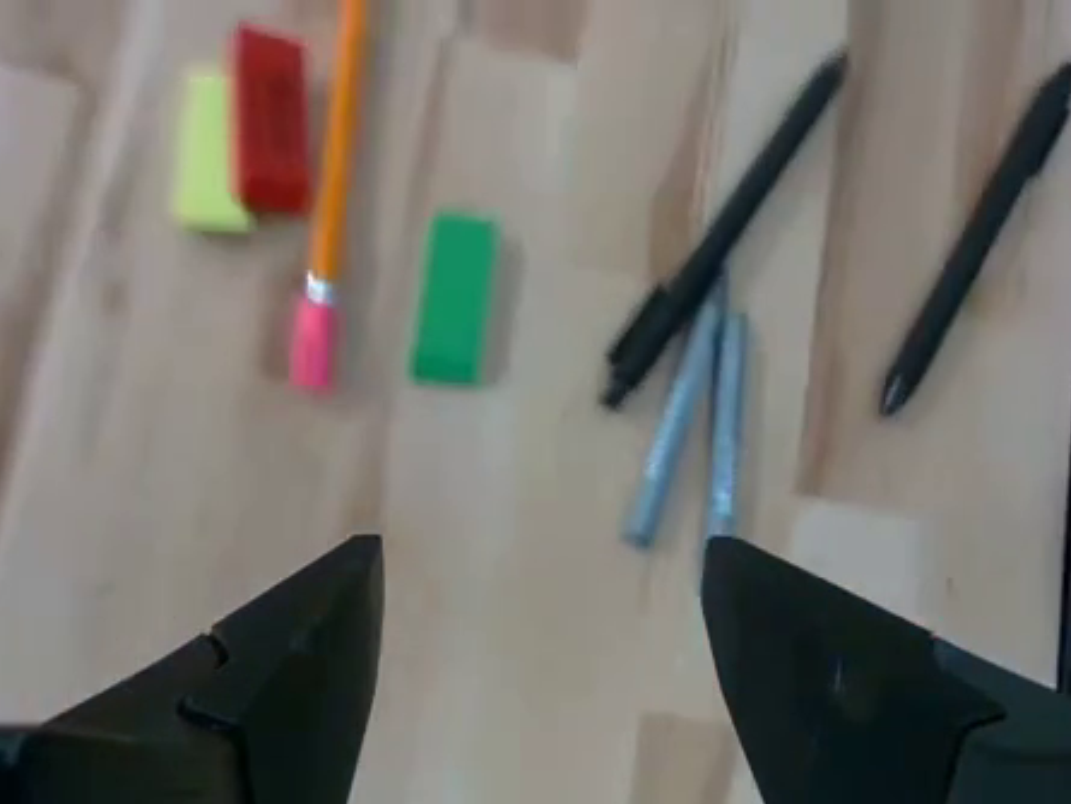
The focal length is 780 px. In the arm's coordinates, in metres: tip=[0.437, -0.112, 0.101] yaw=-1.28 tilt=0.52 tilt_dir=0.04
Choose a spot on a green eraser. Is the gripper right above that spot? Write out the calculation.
Green eraser: pixel (463, 237)
Spot straight below the gripper: (468, 571)
Offset right in the image ≈ -0.003 m
Offset up in the image ≈ 0.096 m
Image right, in the arm's axes = (cos(yaw), sin(yaw)) = (cos(-1.28), sin(-1.28)) = (0.287, -0.958)
Image up, in the arm's axes = (-sin(yaw), cos(yaw)) = (0.958, 0.287)
Move = offset right × image right + offset up × image up = -0.003 × (0.287, -0.958) + 0.096 × (0.958, 0.287) = (0.091, 0.030) m
New position = tip + move = (0.437, -0.112) + (0.091, 0.030) = (0.528, -0.082) m
Length of the move = √(0.091² + 0.030²) = 0.096 m
Lined up (within 0.02 m)? 0.096 ≥ 0.02, so no
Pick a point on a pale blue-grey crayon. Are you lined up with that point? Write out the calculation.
Pale blue-grey crayon: pixel (691, 381)
Spot straight below the gripper: (468, 571)
Offset right in the image ≈ 0.066 m
Offset up in the image ≈ 0.056 m
Image right, in the arm's axes = (cos(yaw), sin(yaw)) = (cos(-1.28), sin(-1.28)) = (0.287, -0.958)
Image up, in the arm's axes = (-sin(yaw), cos(yaw)) = (0.958, 0.287)
Move = offset right × image right + offset up × image up = 0.066 × (0.287, -0.958) + 0.056 × (0.958, 0.287) = (0.073, -0.047) m
New position = tip + move = (0.437, -0.112) + (0.073, -0.047) = (0.510, -0.159) m
Length of the move = √(0.073² + (-0.047)²) = 0.087 m
Lined up (within 0.02 m)? 0.087 ≥ 0.02, so no
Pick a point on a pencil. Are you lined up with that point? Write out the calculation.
Pencil: pixel (314, 362)
Spot straight below the gripper: (468, 571)
Offset right in the image ≈ -0.044 m
Offset up in the image ≈ 0.057 m
Image right, in the arm's axes = (cos(yaw), sin(yaw)) = (cos(-1.28), sin(-1.28)) = (0.287, -0.958)
Image up, in the arm's axes = (-sin(yaw), cos(yaw)) = (0.958, 0.287)
Move = offset right × image right + offset up × image up = -0.044 × (0.287, -0.958) + 0.057 × (0.958, 0.287) = (0.042, 0.059) m
New position = tip + move = (0.437, -0.112) + (0.042, 0.059) = (0.479, -0.053) m
Length of the move = √(0.042² + 0.059²) = 0.072 m
Lined up (within 0.02 m)? 0.072 ≥ 0.02, so no
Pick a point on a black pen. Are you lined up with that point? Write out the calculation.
Black pen: pixel (1028, 148)
Spot straight below the gripper: (468, 571)
Offset right in the image ≈ 0.187 m
Offset up in the image ≈ 0.138 m
Image right, in the arm's axes = (cos(yaw), sin(yaw)) = (cos(-1.28), sin(-1.28)) = (0.287, -0.958)
Image up, in the arm's axes = (-sin(yaw), cos(yaw)) = (0.958, 0.287)
Move = offset right × image right + offset up × image up = 0.187 × (0.287, -0.958) + 0.138 × (0.958, 0.287) = (0.186, -0.140) m
New position = tip + move = (0.437, -0.112) + (0.186, -0.140) = (0.623, -0.252) m
Length of the move = √(0.186² + (-0.140)²) = 0.233 m
Lined up (within 0.02 m)? 0.233 ≥ 0.02, so no
